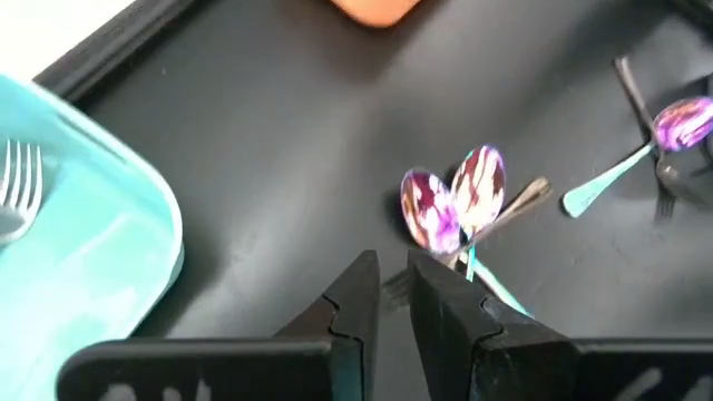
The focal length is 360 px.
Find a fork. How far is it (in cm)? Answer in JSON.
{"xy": [17, 191], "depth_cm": 20.8}
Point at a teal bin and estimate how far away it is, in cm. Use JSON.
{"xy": [90, 212], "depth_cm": 21.8}
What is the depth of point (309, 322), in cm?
6.3
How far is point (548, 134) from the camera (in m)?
0.324
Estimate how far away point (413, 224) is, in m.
0.249
